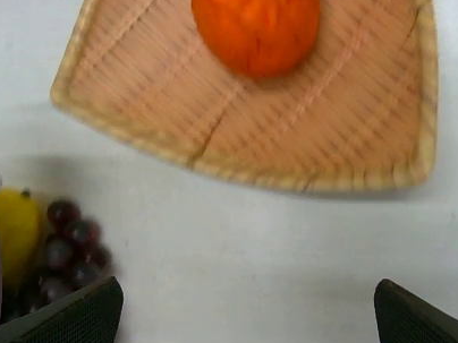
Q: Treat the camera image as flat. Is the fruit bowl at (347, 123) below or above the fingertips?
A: Above
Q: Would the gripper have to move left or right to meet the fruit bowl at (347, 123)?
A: Right
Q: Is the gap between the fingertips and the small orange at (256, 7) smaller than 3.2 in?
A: No
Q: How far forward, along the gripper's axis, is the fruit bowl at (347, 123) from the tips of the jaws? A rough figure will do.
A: 12 cm
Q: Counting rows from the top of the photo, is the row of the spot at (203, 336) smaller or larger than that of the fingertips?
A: Larger
